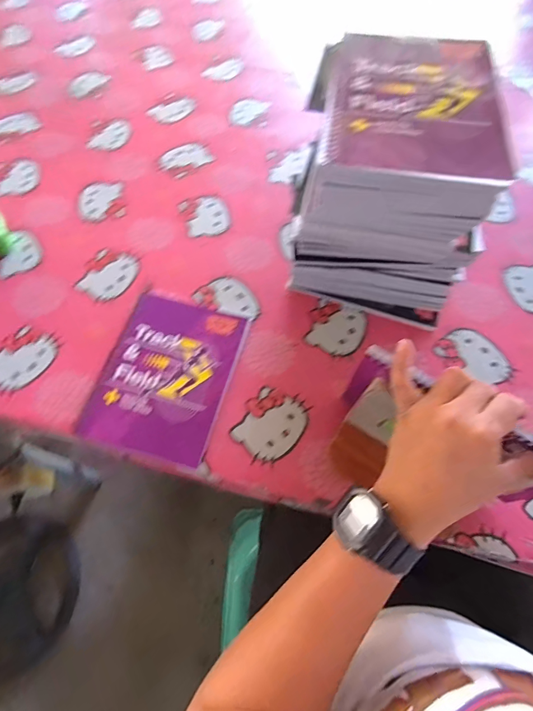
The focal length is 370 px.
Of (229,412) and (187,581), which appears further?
(187,581)

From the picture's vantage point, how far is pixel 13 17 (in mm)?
792

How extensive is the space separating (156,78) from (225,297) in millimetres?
521

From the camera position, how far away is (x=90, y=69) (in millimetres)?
716

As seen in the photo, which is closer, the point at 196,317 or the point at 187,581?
the point at 196,317

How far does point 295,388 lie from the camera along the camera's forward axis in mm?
443

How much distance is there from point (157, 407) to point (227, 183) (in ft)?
1.220

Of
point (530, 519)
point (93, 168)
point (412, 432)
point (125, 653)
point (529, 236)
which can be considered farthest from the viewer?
point (125, 653)

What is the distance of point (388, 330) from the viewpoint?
1.541 feet

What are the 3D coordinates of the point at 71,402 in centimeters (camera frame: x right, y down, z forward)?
(-22.9, 5.6, 43.3)

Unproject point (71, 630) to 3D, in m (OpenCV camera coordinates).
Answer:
(-0.541, 0.763, 1.021)

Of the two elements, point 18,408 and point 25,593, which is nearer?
point 18,408

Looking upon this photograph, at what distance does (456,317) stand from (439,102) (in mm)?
249

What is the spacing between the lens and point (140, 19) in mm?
793

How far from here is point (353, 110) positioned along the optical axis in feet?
1.020

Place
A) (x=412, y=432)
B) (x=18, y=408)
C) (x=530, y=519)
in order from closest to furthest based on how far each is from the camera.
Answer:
(x=412, y=432) < (x=530, y=519) < (x=18, y=408)

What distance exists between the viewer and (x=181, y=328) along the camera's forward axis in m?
0.467

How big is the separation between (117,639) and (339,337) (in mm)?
1110

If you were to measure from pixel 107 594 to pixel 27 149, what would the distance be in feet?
3.723

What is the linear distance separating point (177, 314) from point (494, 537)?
43.3 centimetres

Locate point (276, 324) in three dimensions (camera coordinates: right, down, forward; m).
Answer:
(0.013, -0.040, 0.475)

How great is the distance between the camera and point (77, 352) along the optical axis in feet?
1.512

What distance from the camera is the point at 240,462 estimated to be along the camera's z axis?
40.7 centimetres
